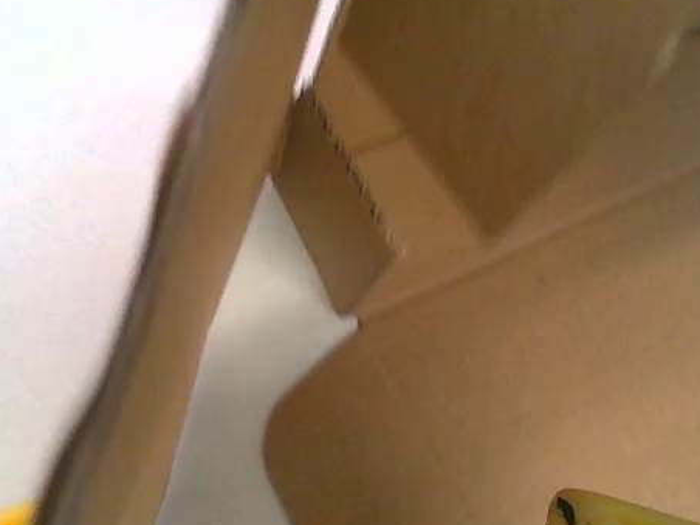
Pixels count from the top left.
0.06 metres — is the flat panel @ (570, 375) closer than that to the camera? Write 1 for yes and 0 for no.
0
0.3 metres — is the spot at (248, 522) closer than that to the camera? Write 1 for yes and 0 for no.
1
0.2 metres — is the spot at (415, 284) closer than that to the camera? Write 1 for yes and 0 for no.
1
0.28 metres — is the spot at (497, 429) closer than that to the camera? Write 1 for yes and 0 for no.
1
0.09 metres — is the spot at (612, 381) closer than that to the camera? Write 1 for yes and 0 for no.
0
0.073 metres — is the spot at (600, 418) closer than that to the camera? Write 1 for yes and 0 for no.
0
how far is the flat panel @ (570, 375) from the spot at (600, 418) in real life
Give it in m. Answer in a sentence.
The estimated distance from the flat panel @ (570, 375) to the spot at (600, 418) is 0.012 metres.
